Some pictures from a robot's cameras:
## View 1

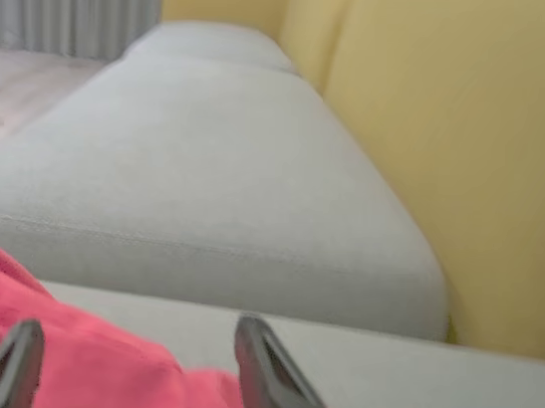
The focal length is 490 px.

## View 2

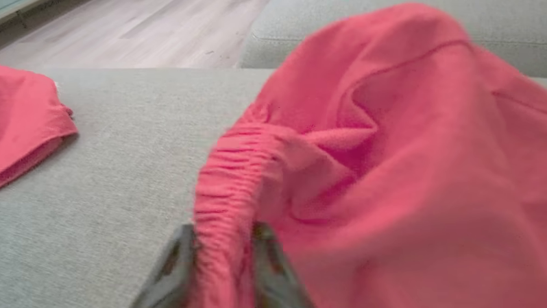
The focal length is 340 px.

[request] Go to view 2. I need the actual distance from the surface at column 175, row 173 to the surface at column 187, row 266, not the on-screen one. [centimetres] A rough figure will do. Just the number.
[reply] 13
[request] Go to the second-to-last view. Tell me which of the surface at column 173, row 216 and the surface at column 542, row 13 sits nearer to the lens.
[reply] surface at column 173, row 216
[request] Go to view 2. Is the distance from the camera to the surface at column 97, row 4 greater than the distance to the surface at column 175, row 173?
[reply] Yes.
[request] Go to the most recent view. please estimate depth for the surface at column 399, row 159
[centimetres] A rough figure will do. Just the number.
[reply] 11
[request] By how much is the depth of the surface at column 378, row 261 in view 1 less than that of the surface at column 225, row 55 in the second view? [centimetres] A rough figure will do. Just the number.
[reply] 81
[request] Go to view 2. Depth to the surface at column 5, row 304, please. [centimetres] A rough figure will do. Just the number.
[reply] 14
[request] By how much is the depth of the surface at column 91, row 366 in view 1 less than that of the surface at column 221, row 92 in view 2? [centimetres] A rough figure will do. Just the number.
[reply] 18
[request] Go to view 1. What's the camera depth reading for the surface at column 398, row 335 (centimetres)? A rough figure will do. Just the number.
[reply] 52
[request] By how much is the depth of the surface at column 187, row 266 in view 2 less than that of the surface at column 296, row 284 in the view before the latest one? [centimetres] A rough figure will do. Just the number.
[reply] 42
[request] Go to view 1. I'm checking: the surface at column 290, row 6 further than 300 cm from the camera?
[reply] No.
